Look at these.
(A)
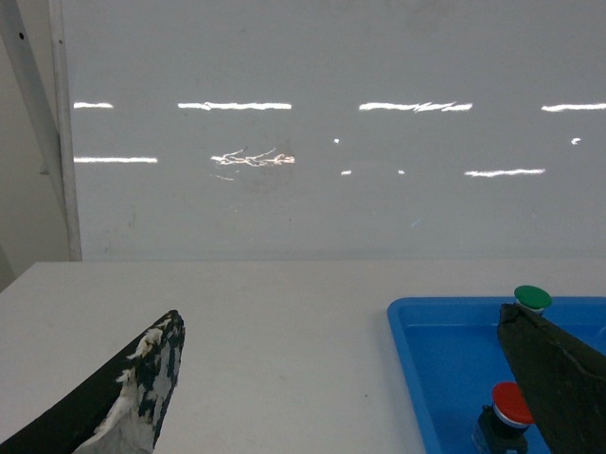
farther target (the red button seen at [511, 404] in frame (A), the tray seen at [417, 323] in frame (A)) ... tray
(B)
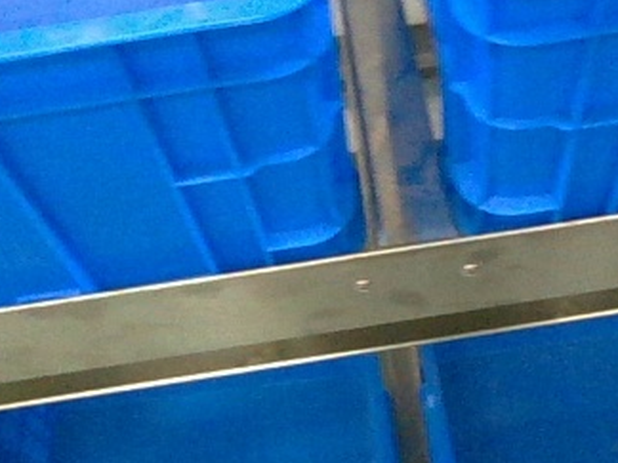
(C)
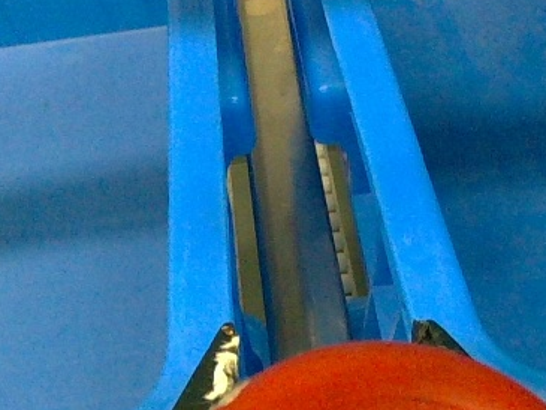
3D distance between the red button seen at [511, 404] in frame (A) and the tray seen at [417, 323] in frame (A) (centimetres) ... 19
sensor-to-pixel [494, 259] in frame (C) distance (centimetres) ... 31
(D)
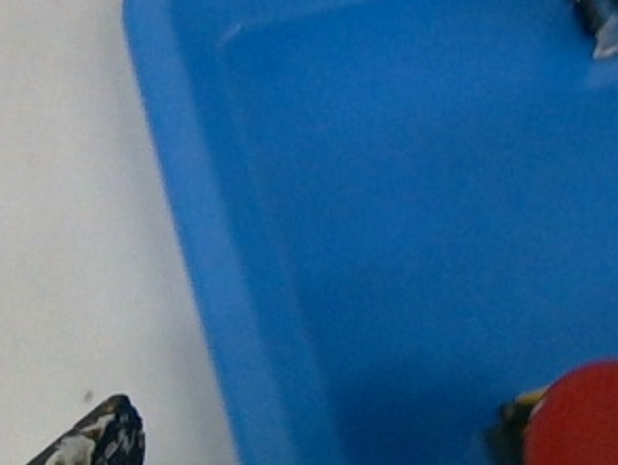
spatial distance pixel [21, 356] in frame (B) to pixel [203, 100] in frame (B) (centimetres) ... 20
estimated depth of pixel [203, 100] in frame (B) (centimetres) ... 31
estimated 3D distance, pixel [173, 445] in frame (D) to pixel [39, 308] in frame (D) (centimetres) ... 6
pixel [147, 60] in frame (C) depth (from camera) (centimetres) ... 40
